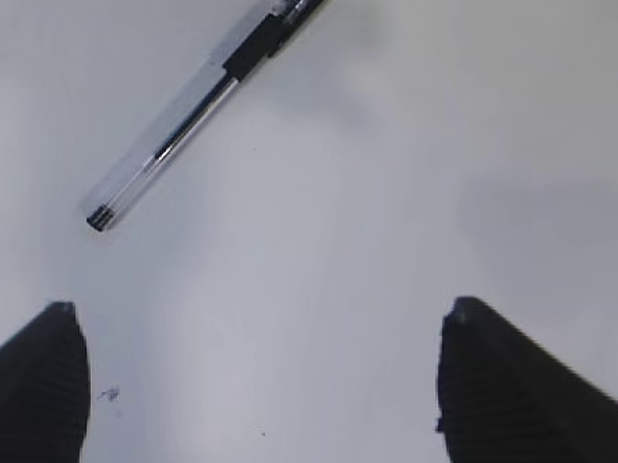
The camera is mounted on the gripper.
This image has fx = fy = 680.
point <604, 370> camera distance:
12 in
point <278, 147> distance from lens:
11 in
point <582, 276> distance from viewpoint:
12 in
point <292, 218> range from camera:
11 in
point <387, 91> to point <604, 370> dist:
6 in
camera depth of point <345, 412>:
12 in
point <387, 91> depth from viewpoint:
11 in
